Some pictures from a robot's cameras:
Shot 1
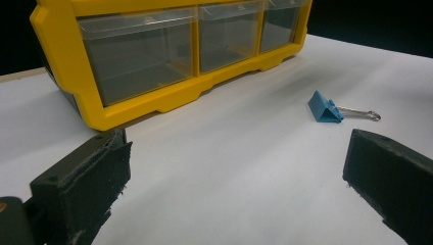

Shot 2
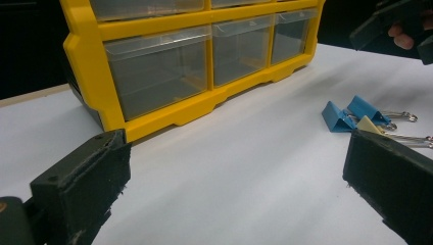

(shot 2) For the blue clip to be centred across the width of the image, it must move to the left.
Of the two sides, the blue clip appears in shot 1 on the right.
